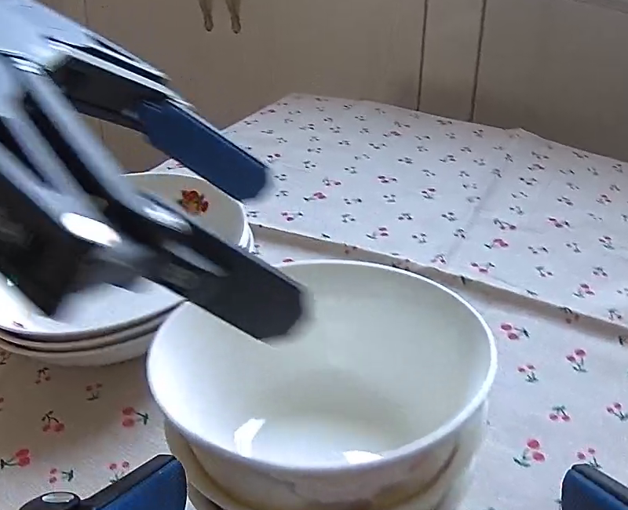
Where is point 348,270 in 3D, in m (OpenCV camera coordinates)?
(0.013, 0.006, 0.232)

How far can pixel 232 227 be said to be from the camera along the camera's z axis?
0.367 meters

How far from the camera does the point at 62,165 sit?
0.400ft

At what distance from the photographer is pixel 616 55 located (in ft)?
2.304

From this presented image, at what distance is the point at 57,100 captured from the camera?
137 millimetres

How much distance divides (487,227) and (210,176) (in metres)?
0.268

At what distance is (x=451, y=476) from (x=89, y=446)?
0.190 metres

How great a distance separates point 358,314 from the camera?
0.757 ft

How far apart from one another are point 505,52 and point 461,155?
34.2cm

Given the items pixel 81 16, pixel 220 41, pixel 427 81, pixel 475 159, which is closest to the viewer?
pixel 475 159

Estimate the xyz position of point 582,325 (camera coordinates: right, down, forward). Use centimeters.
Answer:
(16.3, 4.0, 32.7)

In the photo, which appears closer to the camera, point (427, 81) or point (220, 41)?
point (427, 81)

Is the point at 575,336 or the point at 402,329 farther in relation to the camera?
the point at 575,336

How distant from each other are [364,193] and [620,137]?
49.8 centimetres

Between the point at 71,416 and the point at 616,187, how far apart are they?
0.485m

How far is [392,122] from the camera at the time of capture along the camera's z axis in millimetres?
614

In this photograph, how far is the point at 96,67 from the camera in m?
0.189

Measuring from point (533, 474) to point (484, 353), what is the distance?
4.05 inches

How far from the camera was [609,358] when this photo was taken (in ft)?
0.992

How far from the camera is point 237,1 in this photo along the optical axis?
0.956 meters

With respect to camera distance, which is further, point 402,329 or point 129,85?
point 402,329

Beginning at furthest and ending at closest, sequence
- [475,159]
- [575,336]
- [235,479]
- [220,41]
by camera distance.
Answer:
[220,41], [475,159], [575,336], [235,479]

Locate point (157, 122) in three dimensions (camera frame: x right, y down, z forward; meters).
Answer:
(-0.059, -0.050, 0.210)
